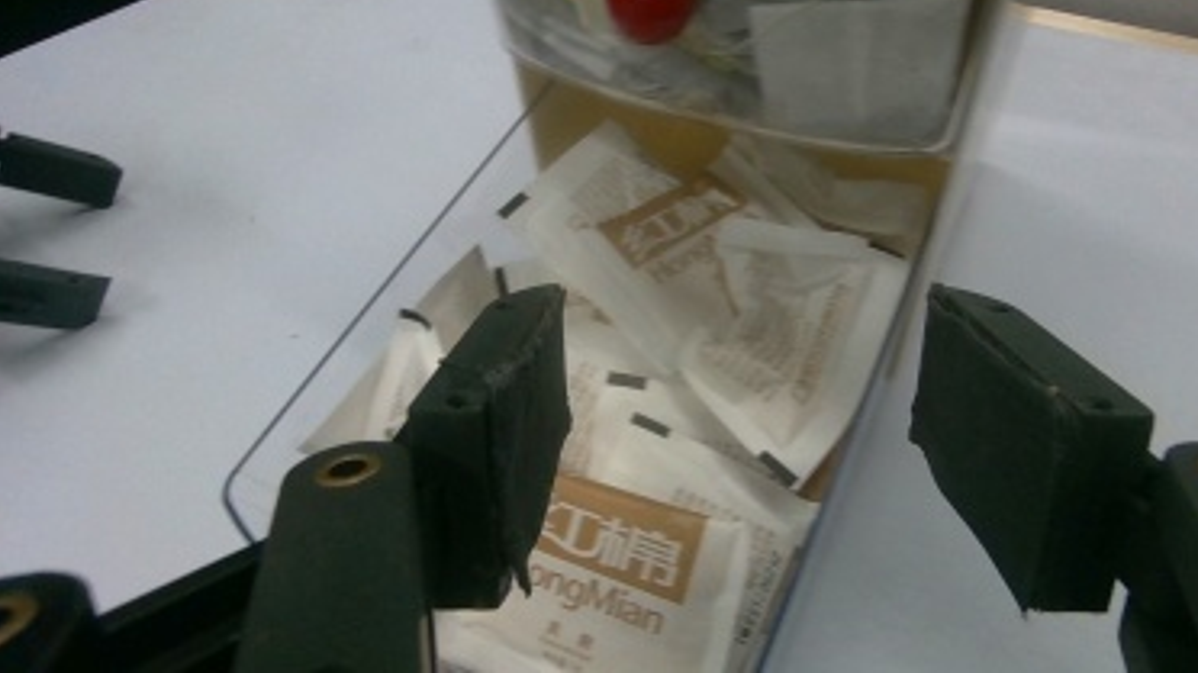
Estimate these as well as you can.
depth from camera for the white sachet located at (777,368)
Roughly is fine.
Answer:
17 cm.
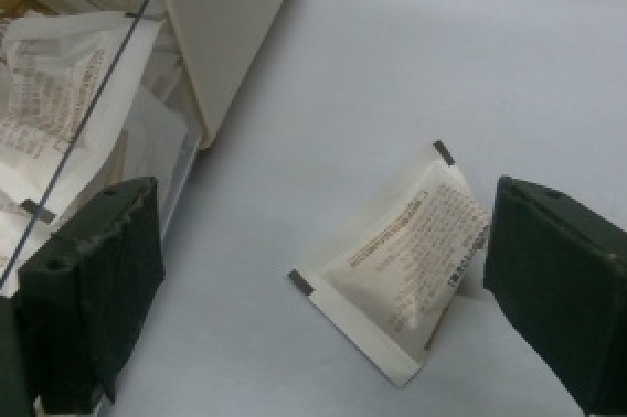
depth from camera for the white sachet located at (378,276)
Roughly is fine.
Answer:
15 cm.
